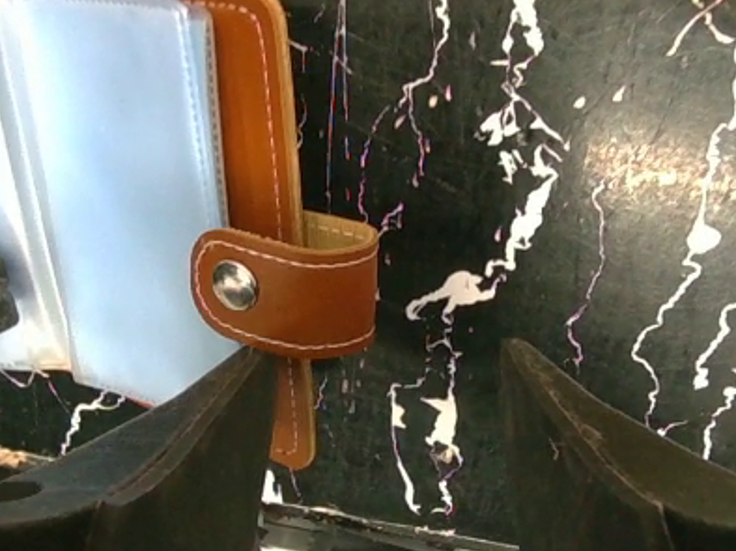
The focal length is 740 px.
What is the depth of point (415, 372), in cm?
19.1
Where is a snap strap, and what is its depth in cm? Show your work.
Pixel: (271, 299)
Edge pixels: (191, 286), (376, 286)
Span in pixels = 376 - 191 = 185 px
Actual span: about 3.4 cm
Distance = focal length * actual span / span in pixels = 740 * 3.4 / 185 = 13.6 cm
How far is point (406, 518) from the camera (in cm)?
21.2
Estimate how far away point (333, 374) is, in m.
0.194
